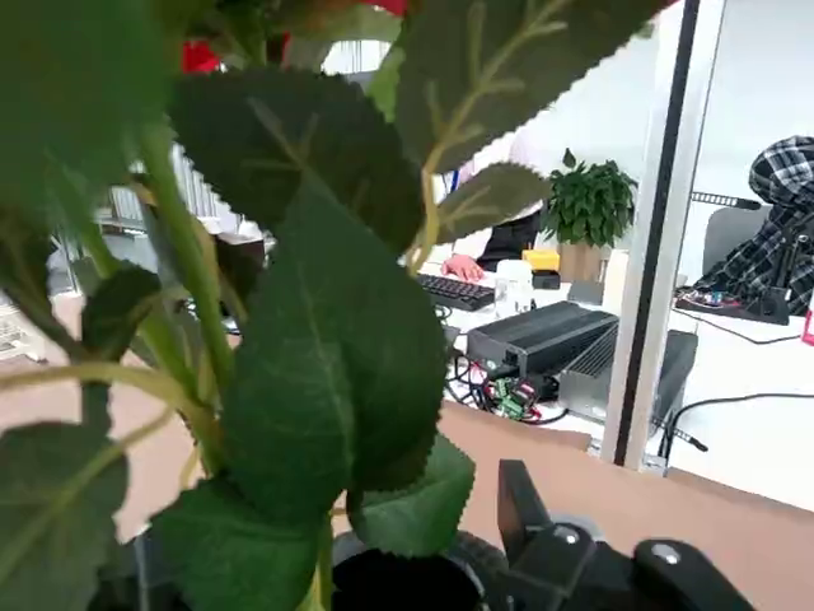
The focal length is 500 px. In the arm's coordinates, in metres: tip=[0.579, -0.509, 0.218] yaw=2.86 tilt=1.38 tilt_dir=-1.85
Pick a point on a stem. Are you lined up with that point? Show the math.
Stem: at (201, 283)
Where the gripper would land, going straight down: (383, 472)
Error right in the picture ≈ -0.031 m
Error up in the picture ≈ -0.040 m (measured parallel to the ground, though from here the point appears above the landing spot)
Picture right, in the arm's axes = (cos(yaw), sin(yaw)) = (cos(2.86), sin(2.86)) = (-0.961, 0.278)
Picture up, in the arm's axes = (-sin(yaw), cos(yaw)) = (-0.278, -0.961)
Move = error right × picture right + error up × picture up = -0.031 × (-0.961, 0.278) + (-0.040) × (-0.278, -0.961) = (0.041, 0.030) m
Goal = tip + move = (0.579, -0.509) + (0.041, 0.030) = (0.620, -0.479) m
Length of the move = √(0.041² + 0.030²) = 0.051 m
Lined up (within 0.02 m)? 0.051 ≥ 0.02, so no
